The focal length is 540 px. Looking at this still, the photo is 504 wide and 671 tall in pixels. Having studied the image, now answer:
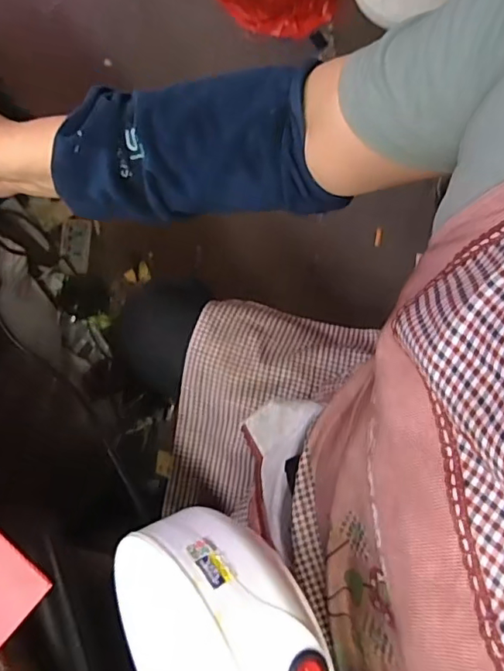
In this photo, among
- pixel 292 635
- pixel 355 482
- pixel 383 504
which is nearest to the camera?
pixel 292 635

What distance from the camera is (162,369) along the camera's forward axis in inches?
28.21

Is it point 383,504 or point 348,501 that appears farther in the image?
point 348,501

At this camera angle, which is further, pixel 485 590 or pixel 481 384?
pixel 485 590

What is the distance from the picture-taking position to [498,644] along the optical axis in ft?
0.745

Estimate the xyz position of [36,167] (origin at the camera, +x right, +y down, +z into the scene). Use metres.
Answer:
(-0.167, -0.131, 0.414)

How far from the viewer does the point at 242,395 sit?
0.606 metres

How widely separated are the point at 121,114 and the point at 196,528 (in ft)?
0.964

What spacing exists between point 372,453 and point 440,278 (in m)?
0.115

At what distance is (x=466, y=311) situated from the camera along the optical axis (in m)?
0.227

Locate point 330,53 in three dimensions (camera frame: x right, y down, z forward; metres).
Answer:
(0.183, -0.656, 1.180)

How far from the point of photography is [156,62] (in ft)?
4.147

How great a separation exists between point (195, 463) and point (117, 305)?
2.040 feet

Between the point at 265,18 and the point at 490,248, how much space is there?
3.913 ft

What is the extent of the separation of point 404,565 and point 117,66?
4.297 ft

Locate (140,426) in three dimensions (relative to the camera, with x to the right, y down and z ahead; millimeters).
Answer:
(-231, 187, 1151)

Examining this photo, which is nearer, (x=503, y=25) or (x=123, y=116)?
(x=503, y=25)

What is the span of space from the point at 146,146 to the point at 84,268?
810 mm

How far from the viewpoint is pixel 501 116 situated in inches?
9.45

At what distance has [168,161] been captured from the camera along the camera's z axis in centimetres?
39.3

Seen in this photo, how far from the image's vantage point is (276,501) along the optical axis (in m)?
0.475

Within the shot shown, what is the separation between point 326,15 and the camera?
1.214 m

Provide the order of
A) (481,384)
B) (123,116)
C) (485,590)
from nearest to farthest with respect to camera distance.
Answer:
(481,384), (485,590), (123,116)
